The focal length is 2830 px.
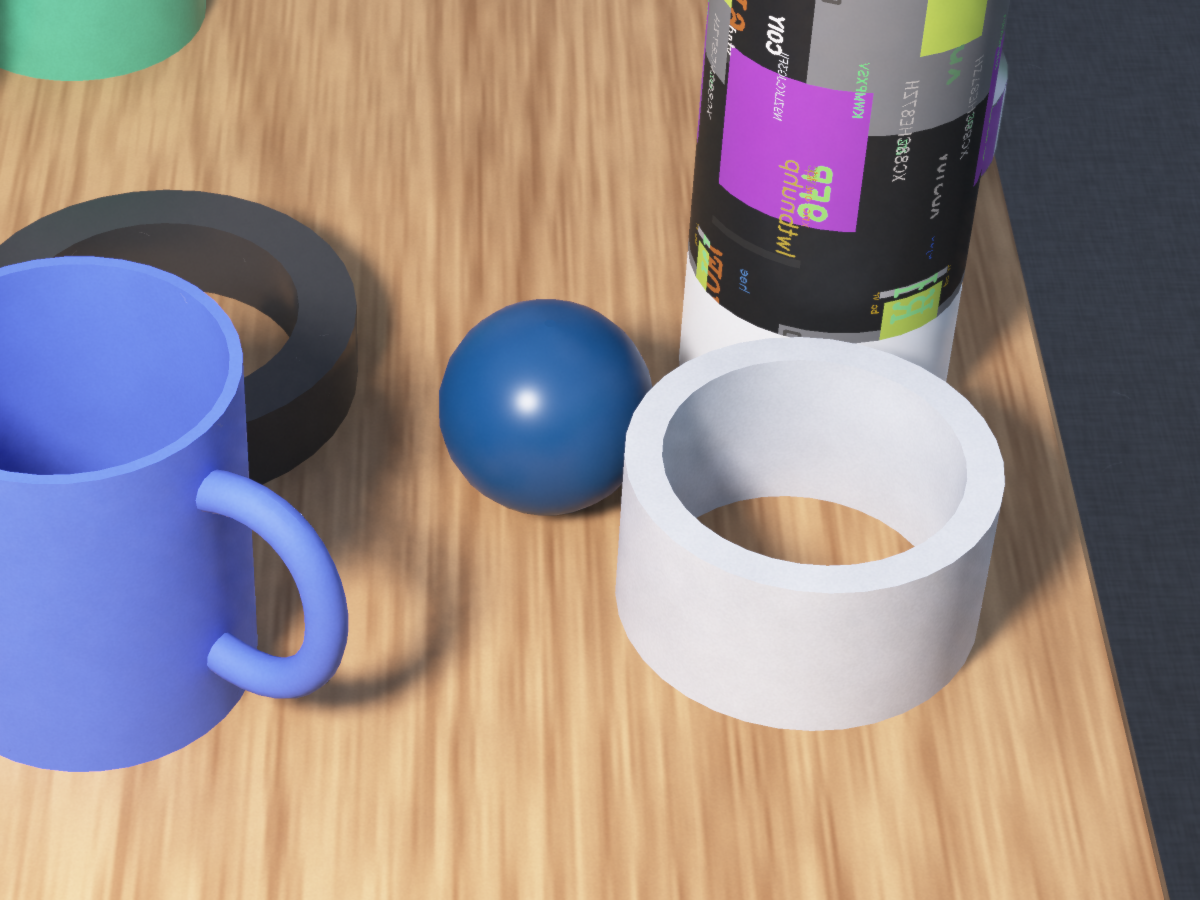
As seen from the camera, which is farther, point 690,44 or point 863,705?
point 690,44

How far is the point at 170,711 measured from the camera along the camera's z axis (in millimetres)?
675

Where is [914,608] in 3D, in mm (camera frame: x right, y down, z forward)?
(76, 38, 679)

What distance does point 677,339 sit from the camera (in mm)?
810

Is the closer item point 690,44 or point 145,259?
point 145,259

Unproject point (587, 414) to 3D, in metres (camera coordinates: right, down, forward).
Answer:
(-0.003, -0.009, 0.716)

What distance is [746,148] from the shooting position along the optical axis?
0.721m

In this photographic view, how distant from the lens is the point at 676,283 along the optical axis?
0.829 m

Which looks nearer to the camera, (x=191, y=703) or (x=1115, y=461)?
(x=191, y=703)

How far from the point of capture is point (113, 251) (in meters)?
0.802

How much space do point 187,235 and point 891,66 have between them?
222 mm

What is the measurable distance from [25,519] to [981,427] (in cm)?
24.2

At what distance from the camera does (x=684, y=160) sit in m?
0.874

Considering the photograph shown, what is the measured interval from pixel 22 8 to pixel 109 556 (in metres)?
0.298

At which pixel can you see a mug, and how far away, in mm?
(139,537), 634 mm

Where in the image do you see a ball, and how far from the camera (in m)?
(542, 405), 0.714 m

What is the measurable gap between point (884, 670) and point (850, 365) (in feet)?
0.281

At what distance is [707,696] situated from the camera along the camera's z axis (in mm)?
701

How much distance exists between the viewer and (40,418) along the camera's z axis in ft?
2.303
